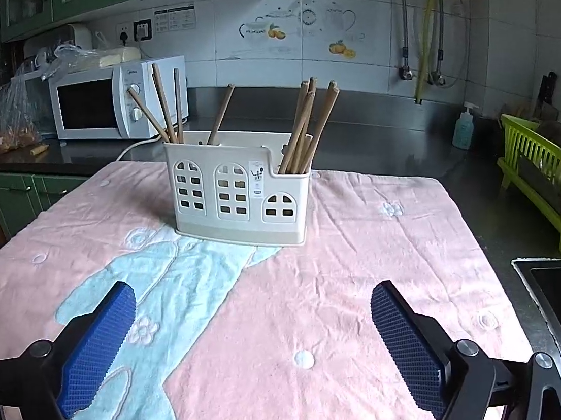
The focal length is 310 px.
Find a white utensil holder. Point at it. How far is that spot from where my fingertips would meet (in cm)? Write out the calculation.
Where the fingertips would meet: pixel (253, 285), depth ~ 12.9 cm
White utensil holder: pixel (230, 194), depth ~ 40.8 cm
Forward = object depth - fingertip depth = 40.8 - 12.9 = 27.9 cm
Right of the fingertips ~ -2.7 cm
Down from the fingertips ~ -4.3 cm
Straight-line distance = sqrt(forward**2 + right**2 + down**2) = sqrt(27.9**2 + (-2.7)**2 + (-4.3)**2) = 28.4 cm
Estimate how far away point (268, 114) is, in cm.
116.0
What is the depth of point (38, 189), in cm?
89.6
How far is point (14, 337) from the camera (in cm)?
26.4
